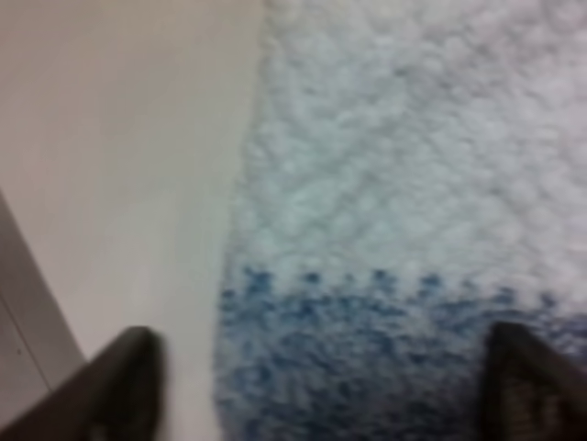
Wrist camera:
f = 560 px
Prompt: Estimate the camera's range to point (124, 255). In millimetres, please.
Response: Around 122 mm.

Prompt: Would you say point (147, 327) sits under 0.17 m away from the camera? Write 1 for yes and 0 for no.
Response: 1

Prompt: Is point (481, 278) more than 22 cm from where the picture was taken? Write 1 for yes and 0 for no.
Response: 0

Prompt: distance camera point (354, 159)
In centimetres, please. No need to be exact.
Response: Around 11 cm.

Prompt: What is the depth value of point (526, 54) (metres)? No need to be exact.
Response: Around 0.10 m.

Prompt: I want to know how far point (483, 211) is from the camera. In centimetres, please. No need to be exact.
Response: Around 11 cm.

